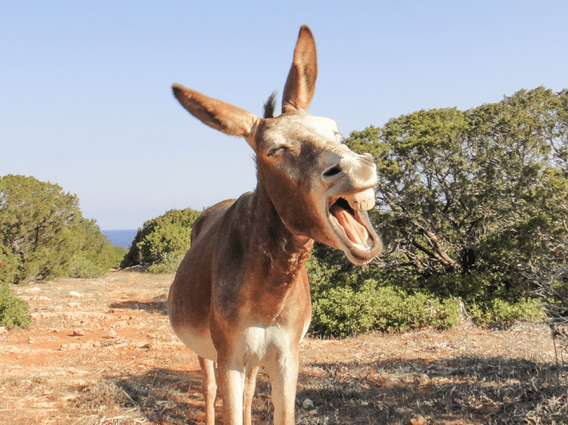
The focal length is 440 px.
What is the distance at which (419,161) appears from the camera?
10.2 meters

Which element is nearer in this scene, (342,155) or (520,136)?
(342,155)

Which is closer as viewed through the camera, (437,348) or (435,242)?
(437,348)

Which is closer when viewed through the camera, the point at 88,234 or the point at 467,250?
the point at 467,250

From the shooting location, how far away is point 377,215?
9881 millimetres

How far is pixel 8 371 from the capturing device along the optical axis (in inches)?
259

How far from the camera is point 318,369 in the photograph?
6686 millimetres

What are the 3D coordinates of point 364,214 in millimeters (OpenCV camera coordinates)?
(371, 10, 2024)

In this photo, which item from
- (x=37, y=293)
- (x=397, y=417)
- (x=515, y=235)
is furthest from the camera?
(x=37, y=293)

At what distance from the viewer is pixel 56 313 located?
11.3 m

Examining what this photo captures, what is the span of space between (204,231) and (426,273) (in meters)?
7.79

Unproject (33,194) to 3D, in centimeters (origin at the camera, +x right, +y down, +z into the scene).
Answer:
(-938, -69, 1684)

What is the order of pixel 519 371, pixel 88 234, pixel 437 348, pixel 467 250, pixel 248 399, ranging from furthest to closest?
pixel 88 234
pixel 467 250
pixel 437 348
pixel 519 371
pixel 248 399

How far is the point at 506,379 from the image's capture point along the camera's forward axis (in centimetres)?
545

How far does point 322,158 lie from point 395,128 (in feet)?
30.0

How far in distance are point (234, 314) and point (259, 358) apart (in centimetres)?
35

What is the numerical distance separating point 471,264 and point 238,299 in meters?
9.09

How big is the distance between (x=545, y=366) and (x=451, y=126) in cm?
629

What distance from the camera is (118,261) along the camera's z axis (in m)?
36.7

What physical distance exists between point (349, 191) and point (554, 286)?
15.3 feet

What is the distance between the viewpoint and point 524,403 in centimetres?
456

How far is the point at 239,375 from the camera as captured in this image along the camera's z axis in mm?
2680

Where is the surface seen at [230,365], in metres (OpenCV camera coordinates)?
(-0.32, 0.92, 2.66)
